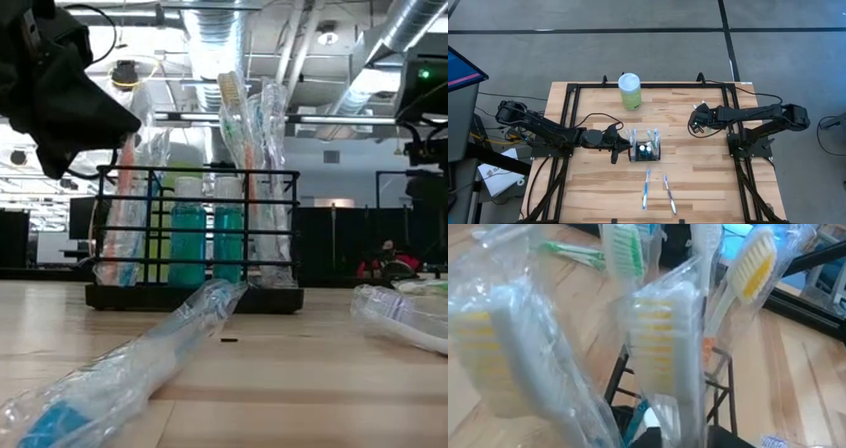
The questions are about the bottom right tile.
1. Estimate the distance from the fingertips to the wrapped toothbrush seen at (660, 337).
about 3.4 cm
